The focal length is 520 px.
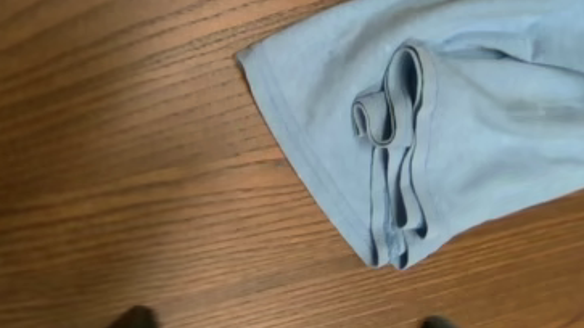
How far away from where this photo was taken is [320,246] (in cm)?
31.4

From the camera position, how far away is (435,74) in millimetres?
302

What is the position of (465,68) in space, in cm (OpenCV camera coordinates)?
(10.6, -5.8, 31.7)

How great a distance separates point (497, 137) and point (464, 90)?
41 millimetres

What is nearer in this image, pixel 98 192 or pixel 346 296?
pixel 98 192

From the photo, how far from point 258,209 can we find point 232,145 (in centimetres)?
4.0

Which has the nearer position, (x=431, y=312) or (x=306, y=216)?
(x=306, y=216)

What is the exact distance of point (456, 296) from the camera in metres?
0.35

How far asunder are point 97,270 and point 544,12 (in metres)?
0.30

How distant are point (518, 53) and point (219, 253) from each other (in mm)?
222

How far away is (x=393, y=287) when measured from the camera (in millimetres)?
333

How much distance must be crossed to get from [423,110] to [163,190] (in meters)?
0.15

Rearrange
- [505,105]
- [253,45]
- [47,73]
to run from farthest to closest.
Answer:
[505,105] > [253,45] > [47,73]

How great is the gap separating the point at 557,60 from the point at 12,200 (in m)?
0.33

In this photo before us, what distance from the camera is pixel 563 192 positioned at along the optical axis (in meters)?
0.35

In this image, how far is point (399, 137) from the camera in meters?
0.30

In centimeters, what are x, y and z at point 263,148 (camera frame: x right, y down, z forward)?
(-1.6, -0.9, 29.3)

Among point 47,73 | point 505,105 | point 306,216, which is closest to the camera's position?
point 47,73

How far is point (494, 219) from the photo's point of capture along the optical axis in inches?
13.58

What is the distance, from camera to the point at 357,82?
0.30 meters

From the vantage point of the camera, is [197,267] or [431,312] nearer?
[197,267]

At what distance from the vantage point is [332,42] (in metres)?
0.29

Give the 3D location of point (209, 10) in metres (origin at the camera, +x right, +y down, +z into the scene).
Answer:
(-0.043, -0.081, 0.272)
